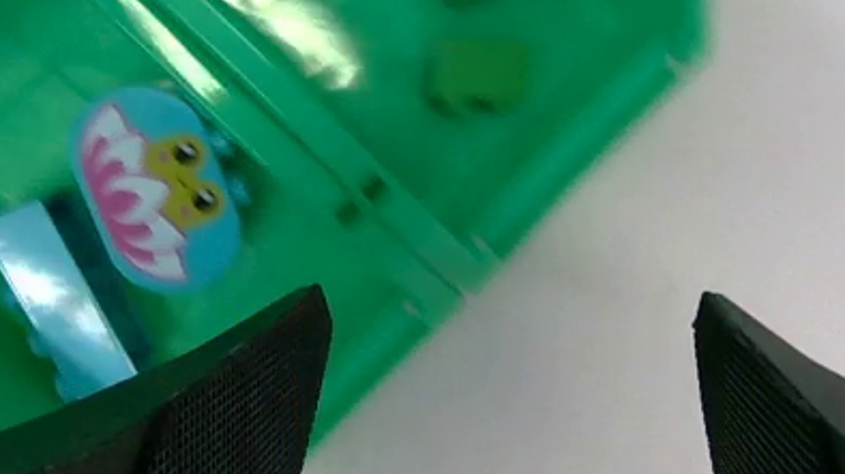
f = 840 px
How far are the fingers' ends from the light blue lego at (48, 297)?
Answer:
roughly 7.0 in
